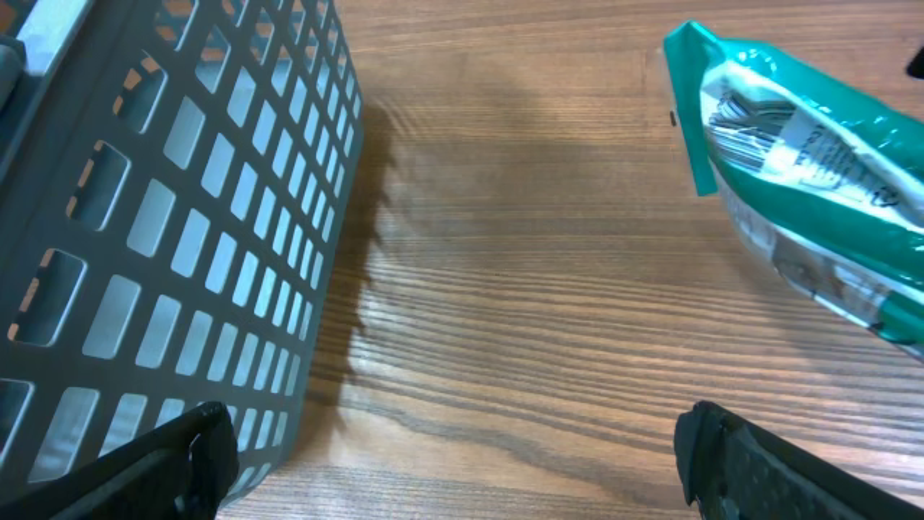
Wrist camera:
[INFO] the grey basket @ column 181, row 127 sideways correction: left 10.7cm
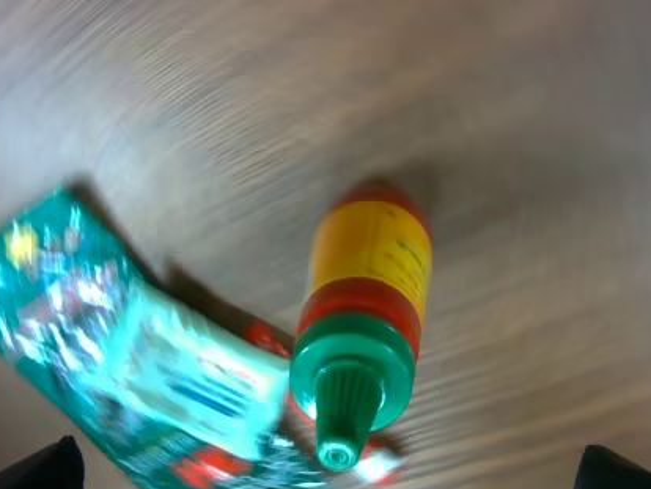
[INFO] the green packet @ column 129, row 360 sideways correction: left 12.4cm
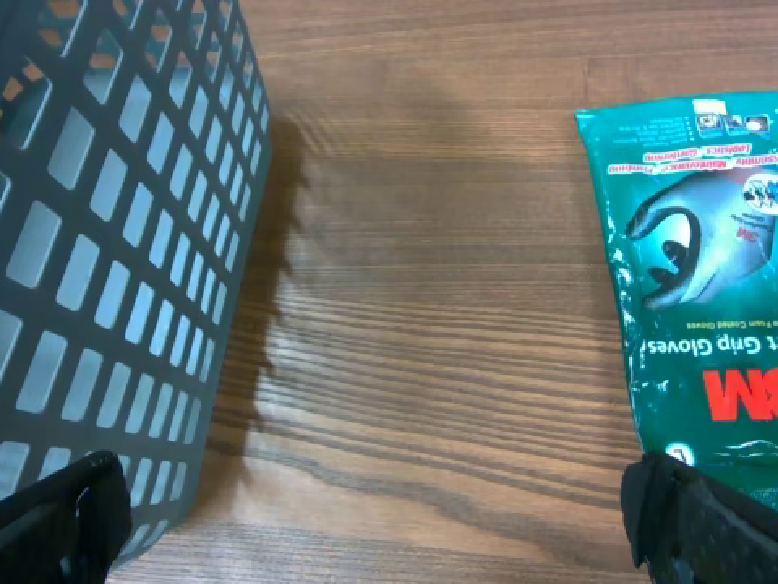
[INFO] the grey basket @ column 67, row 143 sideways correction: left 10.7cm
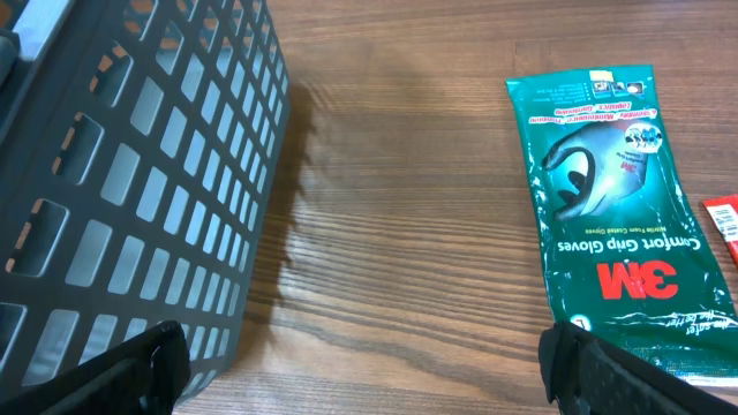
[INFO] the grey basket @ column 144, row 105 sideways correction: left 10.8cm
